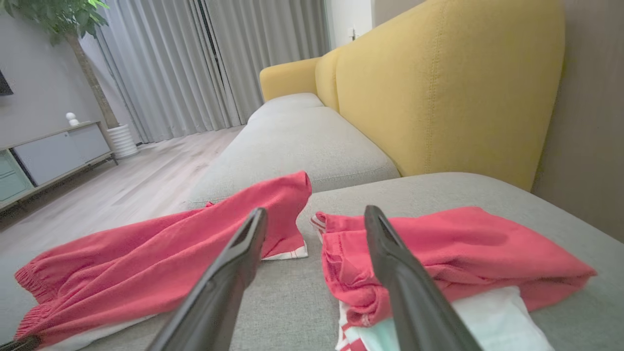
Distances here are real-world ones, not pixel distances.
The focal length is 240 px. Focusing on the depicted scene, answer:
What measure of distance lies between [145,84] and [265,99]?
1.86 metres

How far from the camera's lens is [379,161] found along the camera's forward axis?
0.61 m

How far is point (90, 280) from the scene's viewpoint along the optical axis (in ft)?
0.77

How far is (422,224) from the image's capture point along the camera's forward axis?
0.733 ft

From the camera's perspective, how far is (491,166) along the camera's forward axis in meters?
0.53

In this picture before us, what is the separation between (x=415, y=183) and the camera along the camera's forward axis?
1.348 feet

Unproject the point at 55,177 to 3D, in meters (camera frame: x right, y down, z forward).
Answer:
(-2.109, -0.142, 1.882)

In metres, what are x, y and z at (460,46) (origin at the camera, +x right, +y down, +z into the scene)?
(0.272, -0.274, 0.431)

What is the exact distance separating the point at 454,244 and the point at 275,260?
0.586 ft

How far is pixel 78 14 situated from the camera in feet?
7.36

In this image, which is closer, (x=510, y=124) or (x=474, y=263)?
(x=474, y=263)

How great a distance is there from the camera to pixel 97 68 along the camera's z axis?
282.4 cm

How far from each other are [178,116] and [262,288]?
388.9cm

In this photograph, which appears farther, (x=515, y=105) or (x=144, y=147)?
(x=144, y=147)

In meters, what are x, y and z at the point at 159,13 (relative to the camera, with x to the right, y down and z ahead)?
(-1.901, -2.262, 2.881)

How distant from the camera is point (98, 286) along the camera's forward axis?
0.735 feet

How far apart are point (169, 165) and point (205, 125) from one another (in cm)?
154.2

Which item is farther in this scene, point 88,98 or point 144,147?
point 144,147

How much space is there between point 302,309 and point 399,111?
0.54 m

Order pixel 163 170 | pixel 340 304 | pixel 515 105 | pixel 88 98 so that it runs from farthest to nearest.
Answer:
pixel 88 98 → pixel 163 170 → pixel 515 105 → pixel 340 304

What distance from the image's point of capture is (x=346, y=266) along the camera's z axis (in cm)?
17.8

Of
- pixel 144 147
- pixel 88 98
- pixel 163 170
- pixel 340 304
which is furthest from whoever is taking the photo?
pixel 144 147

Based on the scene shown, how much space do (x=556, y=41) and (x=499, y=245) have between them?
19.76 inches
